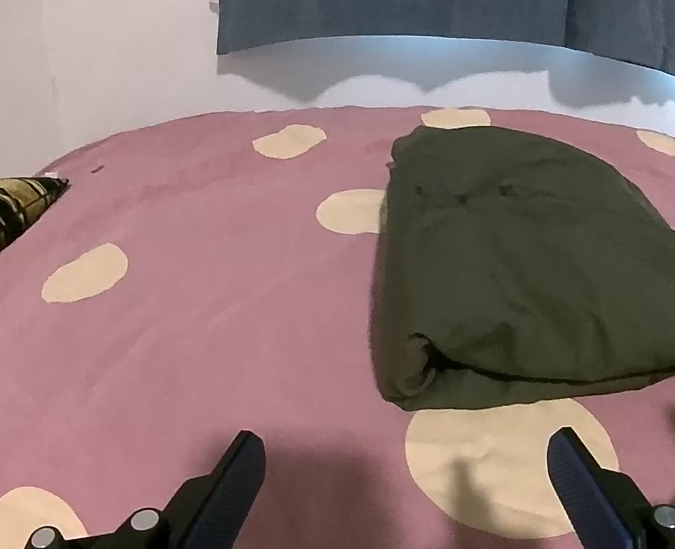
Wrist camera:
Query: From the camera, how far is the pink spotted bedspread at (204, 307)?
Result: 29.4 centimetres.
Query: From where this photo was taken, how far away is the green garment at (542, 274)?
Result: 19.0 centimetres.
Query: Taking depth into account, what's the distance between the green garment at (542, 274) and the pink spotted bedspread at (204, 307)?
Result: 23.1 centimetres.
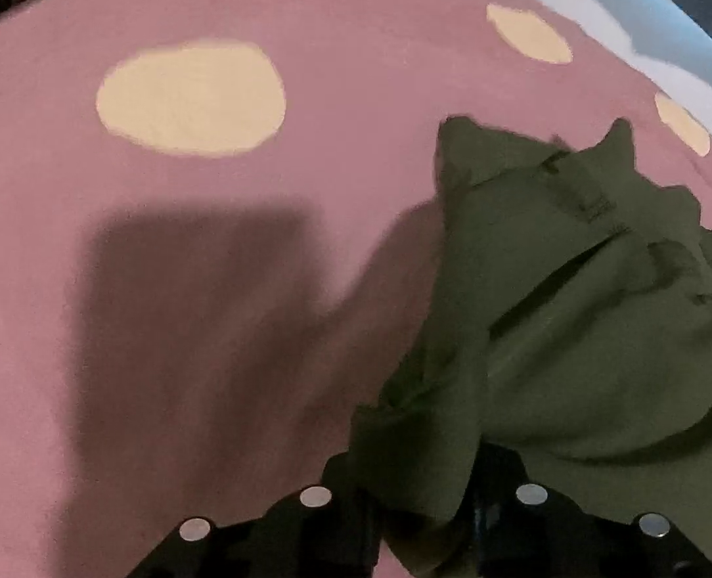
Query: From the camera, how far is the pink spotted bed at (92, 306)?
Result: 11.3 centimetres.
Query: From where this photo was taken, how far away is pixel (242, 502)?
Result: 10.2 centimetres.
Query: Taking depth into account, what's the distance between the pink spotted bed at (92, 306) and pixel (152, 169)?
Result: 6.0 centimetres.
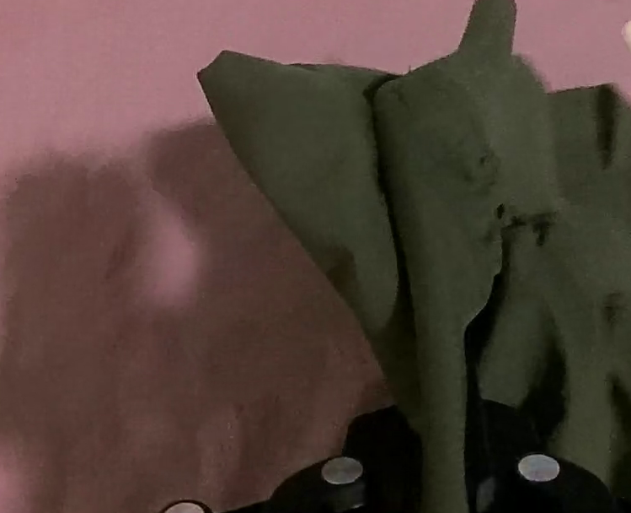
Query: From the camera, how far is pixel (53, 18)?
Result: 26.4 centimetres.
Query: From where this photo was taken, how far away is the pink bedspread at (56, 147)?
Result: 23.9 centimetres.
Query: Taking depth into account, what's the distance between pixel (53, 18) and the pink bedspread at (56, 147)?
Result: 9.5 centimetres.
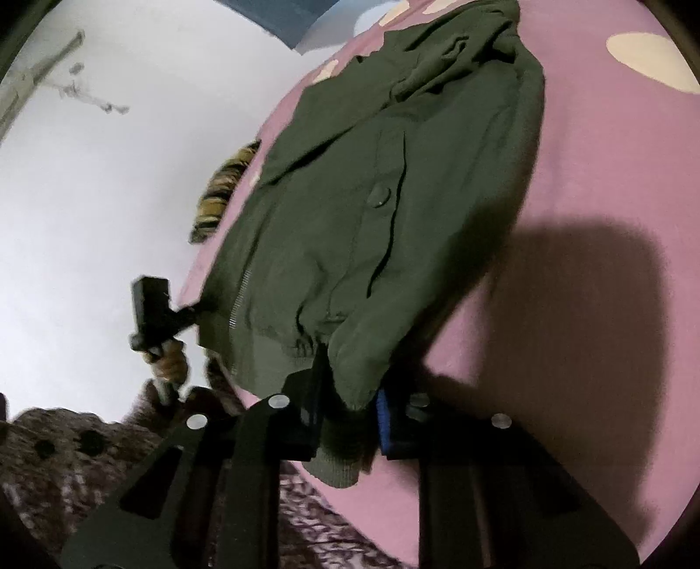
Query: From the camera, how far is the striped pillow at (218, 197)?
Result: 83.5 centimetres.
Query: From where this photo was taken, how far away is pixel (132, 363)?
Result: 86.5 centimetres.
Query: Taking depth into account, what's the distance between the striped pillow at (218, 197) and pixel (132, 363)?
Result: 81.2 centimetres.
